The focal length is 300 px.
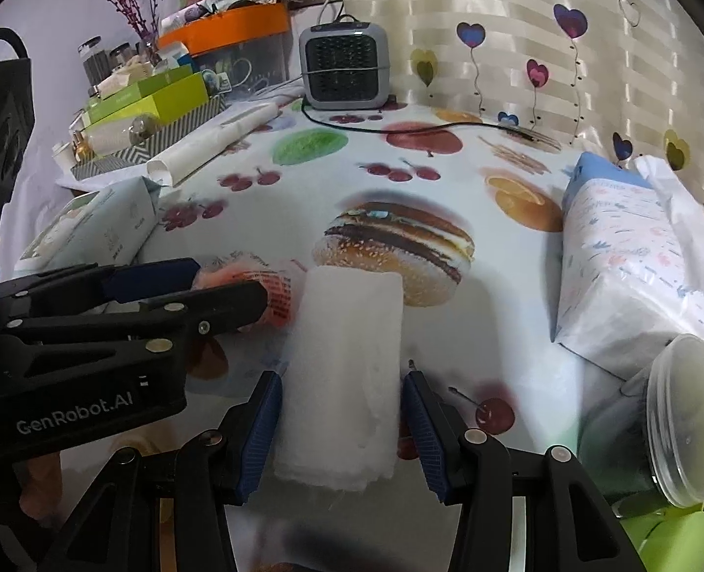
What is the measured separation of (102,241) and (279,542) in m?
0.212

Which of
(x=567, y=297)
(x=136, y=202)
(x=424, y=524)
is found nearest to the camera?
(x=424, y=524)

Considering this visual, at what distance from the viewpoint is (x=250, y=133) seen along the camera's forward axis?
351 millimetres

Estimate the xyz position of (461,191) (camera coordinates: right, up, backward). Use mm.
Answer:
(86, 75, -220)

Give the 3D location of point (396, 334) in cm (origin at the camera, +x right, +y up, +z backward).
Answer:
(1.9, -2.1, -12.7)

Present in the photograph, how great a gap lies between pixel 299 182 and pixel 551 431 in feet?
0.807

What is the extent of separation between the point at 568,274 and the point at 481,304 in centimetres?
5.3

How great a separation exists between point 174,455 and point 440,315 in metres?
0.130

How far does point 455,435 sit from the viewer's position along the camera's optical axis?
77mm

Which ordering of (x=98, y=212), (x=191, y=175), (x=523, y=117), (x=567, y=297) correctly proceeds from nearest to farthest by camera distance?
(x=567, y=297) < (x=98, y=212) < (x=191, y=175) < (x=523, y=117)

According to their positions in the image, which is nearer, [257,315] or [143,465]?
[143,465]

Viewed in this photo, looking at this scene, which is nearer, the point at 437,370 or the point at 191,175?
the point at 437,370

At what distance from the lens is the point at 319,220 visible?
0.205 meters

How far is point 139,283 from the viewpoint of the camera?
12.9 cm

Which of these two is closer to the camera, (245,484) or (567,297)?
(245,484)

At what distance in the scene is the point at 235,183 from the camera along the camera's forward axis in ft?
0.838

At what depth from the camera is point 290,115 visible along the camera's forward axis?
1.262 feet

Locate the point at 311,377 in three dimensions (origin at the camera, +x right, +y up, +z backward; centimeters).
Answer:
(-1.6, -3.6, -11.4)

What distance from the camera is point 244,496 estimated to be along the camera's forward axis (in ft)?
0.192

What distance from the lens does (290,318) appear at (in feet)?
0.476

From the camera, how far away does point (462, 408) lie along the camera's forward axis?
11.7 cm

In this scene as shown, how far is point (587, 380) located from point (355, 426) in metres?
0.121

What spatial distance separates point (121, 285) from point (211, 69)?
0.605m
